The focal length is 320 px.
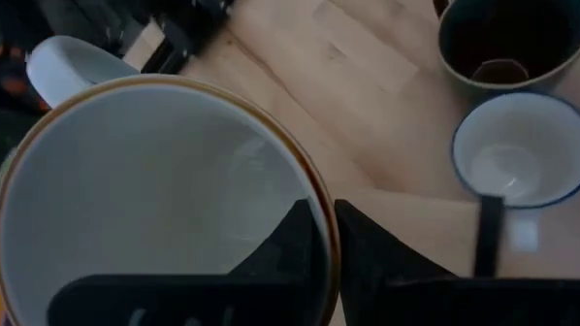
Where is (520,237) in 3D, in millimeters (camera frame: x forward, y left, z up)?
(287, -216, -70)

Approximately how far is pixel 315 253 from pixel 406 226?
0.450 ft

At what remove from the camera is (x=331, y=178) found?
395 mm

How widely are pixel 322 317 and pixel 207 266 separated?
0.074 metres

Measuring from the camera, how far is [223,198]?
5.54 inches

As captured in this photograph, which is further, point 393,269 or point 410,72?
point 410,72

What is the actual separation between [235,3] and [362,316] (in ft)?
1.930

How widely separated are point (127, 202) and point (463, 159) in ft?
0.731

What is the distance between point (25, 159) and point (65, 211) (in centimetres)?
2.4

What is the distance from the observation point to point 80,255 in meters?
0.122

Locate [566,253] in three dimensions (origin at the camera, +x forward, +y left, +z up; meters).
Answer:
(0.267, -0.243, -0.080)

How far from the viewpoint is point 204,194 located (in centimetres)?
14.0

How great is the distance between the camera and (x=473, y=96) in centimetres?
25.6

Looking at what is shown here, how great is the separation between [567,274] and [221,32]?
0.569 m

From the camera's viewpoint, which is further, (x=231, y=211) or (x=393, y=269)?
(x=231, y=211)

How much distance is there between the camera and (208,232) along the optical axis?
5.67 inches

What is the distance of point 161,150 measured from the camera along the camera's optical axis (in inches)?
4.89

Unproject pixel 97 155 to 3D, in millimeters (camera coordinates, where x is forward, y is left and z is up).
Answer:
(116, 71, 3)

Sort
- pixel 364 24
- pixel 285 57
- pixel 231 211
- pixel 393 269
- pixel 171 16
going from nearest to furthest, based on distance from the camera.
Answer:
pixel 393 269 < pixel 231 211 < pixel 364 24 < pixel 285 57 < pixel 171 16

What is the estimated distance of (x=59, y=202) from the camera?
0.115m

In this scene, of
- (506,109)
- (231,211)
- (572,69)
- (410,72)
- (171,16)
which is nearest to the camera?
(231,211)

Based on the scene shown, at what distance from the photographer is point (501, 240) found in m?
0.153

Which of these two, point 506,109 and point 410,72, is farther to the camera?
point 410,72
